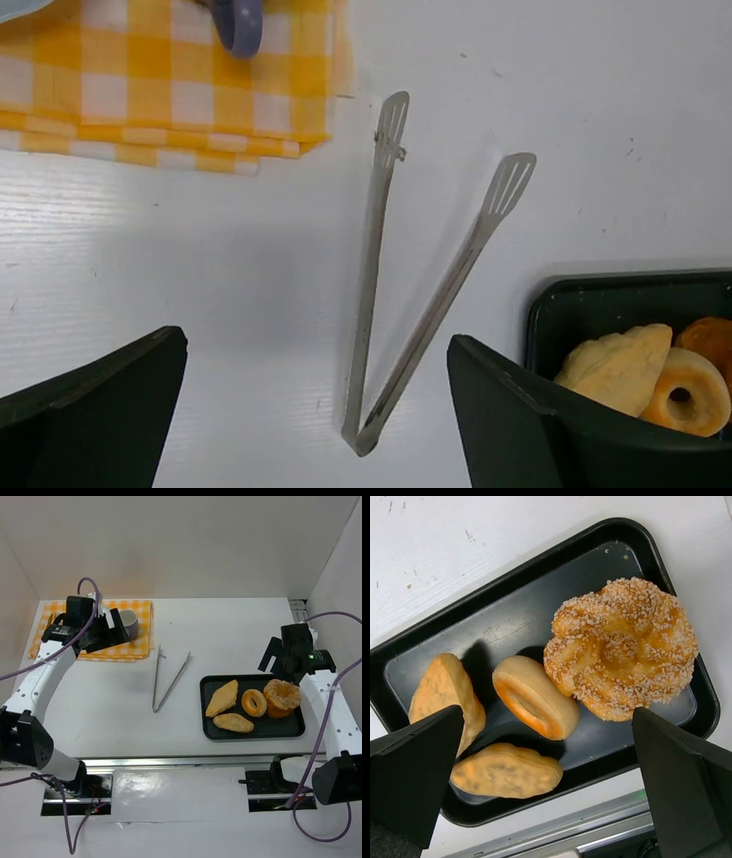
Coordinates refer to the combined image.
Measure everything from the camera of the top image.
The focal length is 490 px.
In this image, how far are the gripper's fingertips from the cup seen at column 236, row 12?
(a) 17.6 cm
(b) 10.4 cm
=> a
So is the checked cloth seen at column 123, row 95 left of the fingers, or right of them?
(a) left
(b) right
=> a
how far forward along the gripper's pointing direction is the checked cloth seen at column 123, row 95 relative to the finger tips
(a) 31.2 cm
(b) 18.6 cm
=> b
